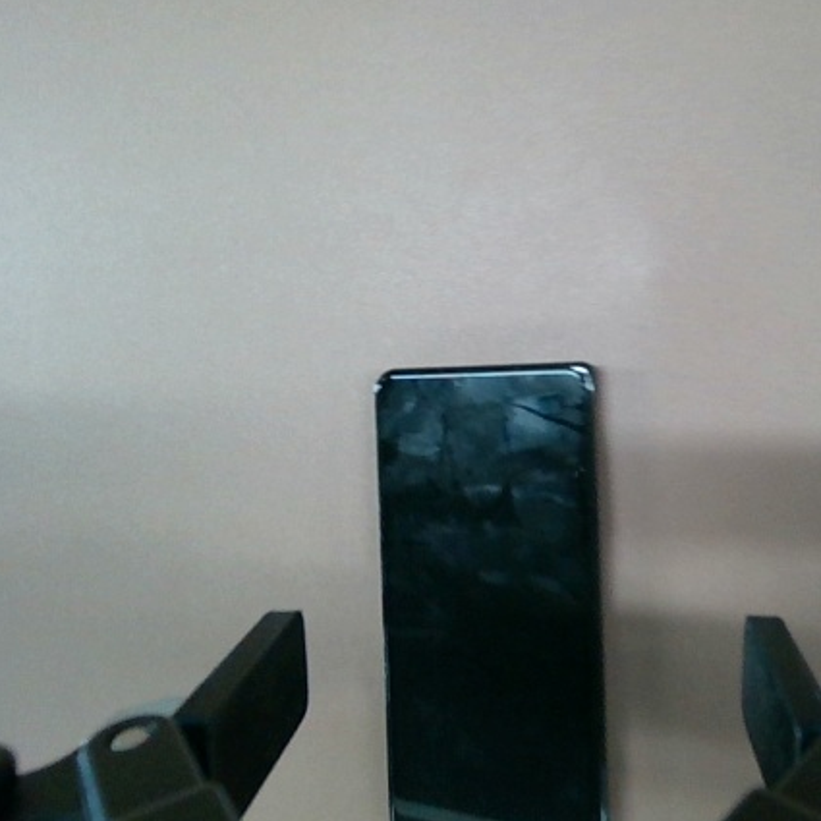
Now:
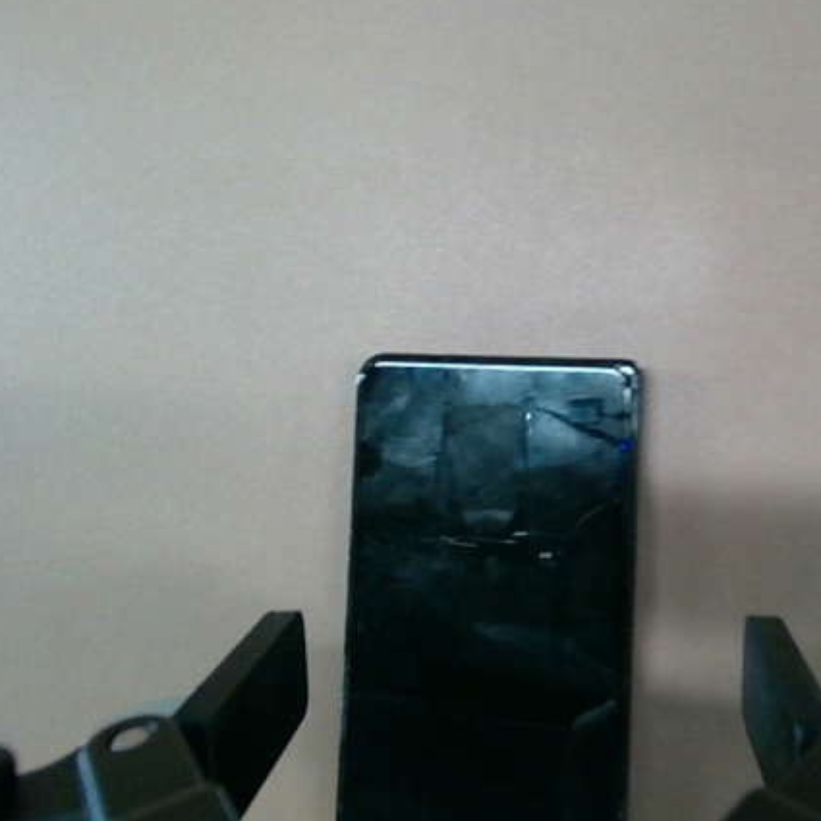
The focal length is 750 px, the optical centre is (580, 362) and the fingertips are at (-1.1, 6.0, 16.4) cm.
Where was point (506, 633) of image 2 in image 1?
[503, 578]
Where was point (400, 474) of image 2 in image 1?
[413, 462]
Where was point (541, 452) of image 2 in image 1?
[519, 439]
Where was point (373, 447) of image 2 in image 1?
[391, 442]
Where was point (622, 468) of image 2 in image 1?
[582, 447]
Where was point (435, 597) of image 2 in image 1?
[447, 554]
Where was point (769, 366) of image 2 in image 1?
[700, 357]
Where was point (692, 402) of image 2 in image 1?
[637, 391]
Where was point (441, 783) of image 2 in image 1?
[463, 692]
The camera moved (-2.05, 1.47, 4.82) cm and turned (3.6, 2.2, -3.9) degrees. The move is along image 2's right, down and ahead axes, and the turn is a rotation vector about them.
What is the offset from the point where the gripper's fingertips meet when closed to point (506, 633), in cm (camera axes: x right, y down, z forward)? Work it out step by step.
Same point in image 1: (503, 578)
Lens distortion: small
With the camera's turn undone = (503, 578) rotated by (-3.6, -2.2, 3.9) degrees = (455, 624)
Shift in x = 455 - 506 = -51 px
Pixels from centre = 455 - 580 = -125 px
Depth = (focal length * move right - pixels from centre * move ahead) / shift = (750 * (-2.05) - (-125) * 4.82) / (-51) = (-1537.5 - (-602.5)) / (-51) = -935 / (-51) = 18.3 cm
Right of the camera = (x - centre x) * depth / focal length = (506 - 580) * 18.3 / 750 = -1.8 cm
Down from the camera = (y - centre y) * depth / focal length = (633 - 362) * 18.3 / 750 = 6.6 cm
Offset = (right, down, depth) - fingertips = (-1.8, 6.6, 18.3) - (-1.1, 6.0, 16.4) = (-0.7, 0.6, 1.9) cm
Between the fingers? no
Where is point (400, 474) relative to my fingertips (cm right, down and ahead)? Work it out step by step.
Same point in image 1: (413, 462)
Lens distortion: small
With the camera's turn undone = (413, 462) rotated by (-3.6, -2.2, 3.9) degrees = (372, 499)
Shift in x = 372 - 400 = -28 px
Pixels from centre = 372 - 580 = -208 px
Depth = (focal length * move right - pixels from centre * move ahead) / shift = (750 * (-2.05) - (-208) * 4.82) / (-28) = (-1537.5 - (-1002.56)) / (-28) = -534.94 / (-28) = 19.1 cm
Right of the camera = (x - centre x) * depth / focal length = (400 - 580) * 19.1 / 750 = -4.6 cm
Down from the camera = (y - centre y) * depth / focal length = (474 - 362) * 19.1 / 750 = 2.9 cm
Offset = (right, down, depth) - fingertips = (-4.6, 2.9, 19.1) - (-1.1, 6.0, 16.4) = (-3.5, -3.1, 2.7) cm
Between the fingers? no
